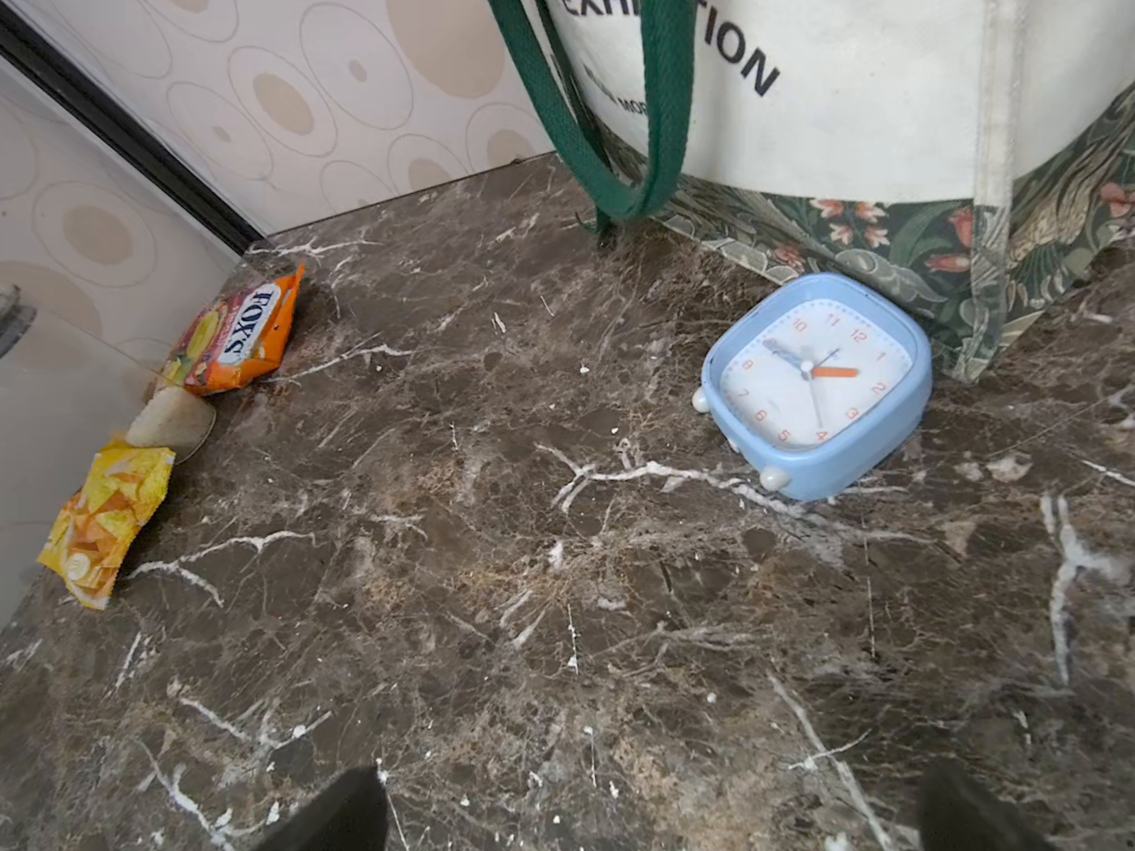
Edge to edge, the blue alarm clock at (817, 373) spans 93 millimeters.
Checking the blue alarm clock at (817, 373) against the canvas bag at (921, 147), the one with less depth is the canvas bag.
